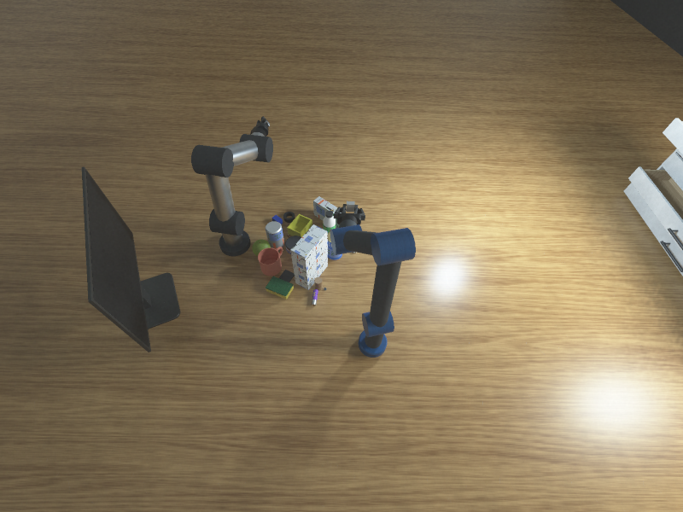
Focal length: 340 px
[request] Is the spot at pixel <98, 213> nearer the camera than the sponge near <279, 288>, or is it the reverse?
[reply] spot at pixel <98, 213>
[request] Tell me the distance from the camera to the monitor near <121, 271>. (Unit: meters) Just the number.
[reply] 1.06
[request] How far does the camera sit from the box near <310, 256> (meters)? Just the number.
[reply] 1.20
